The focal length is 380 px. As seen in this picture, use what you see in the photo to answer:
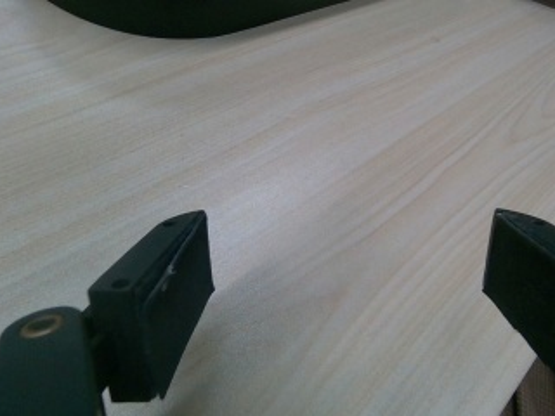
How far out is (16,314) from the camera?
0.12 metres

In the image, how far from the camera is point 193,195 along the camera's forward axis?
0.492 ft

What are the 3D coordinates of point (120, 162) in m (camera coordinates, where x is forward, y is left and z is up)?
(0.151, 0.060, 0.018)

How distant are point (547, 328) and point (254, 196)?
0.11m

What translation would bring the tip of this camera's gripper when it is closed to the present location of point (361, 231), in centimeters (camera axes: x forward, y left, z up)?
(4.3, -1.5, -0.2)

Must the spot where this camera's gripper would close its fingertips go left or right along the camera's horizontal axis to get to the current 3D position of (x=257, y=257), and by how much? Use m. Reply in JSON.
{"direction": "left", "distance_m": 0.027}

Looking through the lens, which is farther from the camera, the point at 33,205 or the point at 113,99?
the point at 113,99

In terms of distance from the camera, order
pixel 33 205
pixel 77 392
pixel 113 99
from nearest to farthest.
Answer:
pixel 77 392 < pixel 33 205 < pixel 113 99

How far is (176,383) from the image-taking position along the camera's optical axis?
0.12 metres

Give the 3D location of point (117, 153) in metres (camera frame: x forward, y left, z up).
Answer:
(0.152, 0.062, 0.021)

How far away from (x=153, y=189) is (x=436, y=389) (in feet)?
0.42

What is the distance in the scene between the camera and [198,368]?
0.12 metres

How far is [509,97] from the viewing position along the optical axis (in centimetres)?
21.7

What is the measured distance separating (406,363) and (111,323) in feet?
0.35

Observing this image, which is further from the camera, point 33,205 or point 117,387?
point 33,205

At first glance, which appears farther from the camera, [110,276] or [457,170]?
[457,170]

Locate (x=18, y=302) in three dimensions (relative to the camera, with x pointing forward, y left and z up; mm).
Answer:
(123, 79, -29)

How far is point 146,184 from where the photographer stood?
14.8 cm

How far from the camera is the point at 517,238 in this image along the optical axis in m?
0.08

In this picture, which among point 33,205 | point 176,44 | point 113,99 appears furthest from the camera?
point 176,44

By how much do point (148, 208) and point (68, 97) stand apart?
60 millimetres

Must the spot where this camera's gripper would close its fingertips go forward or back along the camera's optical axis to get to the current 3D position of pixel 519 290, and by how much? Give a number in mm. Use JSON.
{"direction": "back", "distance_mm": 33}

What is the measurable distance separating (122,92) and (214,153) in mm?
48

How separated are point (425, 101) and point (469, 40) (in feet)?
0.25

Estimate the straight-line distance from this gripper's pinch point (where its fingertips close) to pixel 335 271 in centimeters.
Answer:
3.7

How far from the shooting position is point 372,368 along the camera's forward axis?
0.13 m

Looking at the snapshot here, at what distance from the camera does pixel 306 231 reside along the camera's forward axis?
0.15 metres
